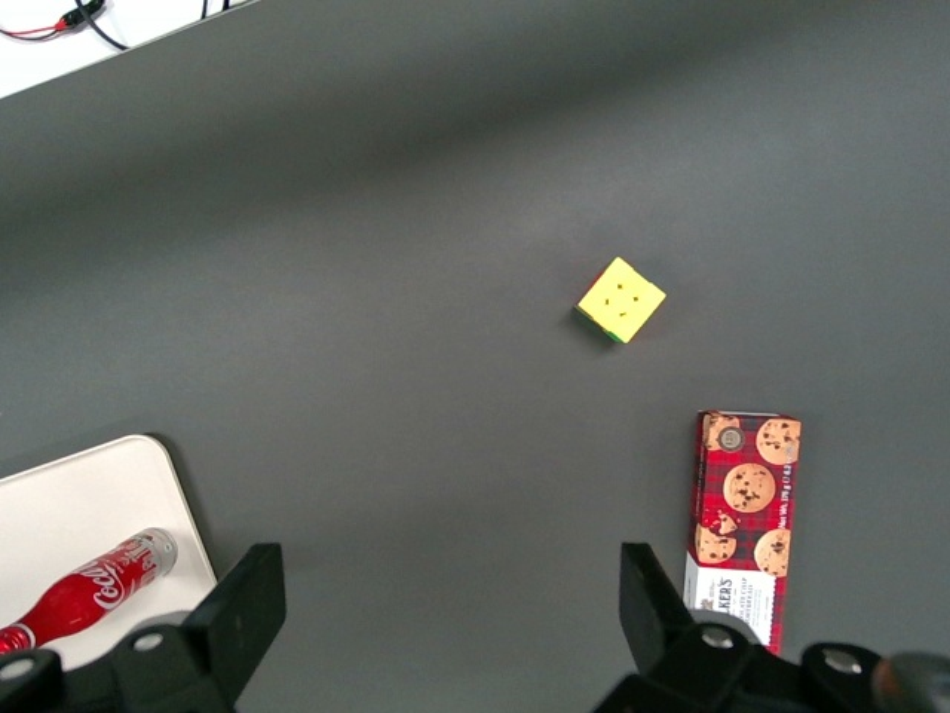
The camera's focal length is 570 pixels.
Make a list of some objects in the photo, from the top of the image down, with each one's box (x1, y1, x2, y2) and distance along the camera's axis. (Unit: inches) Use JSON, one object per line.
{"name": "yellow cube", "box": [576, 257, 665, 343], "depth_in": 20.2}
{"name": "red cookie box", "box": [684, 411, 802, 655], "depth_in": 21.1}
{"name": "white tray", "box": [0, 435, 215, 668], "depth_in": 24.5}
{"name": "red coca-cola bottle", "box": [0, 529, 178, 655], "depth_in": 19.5}

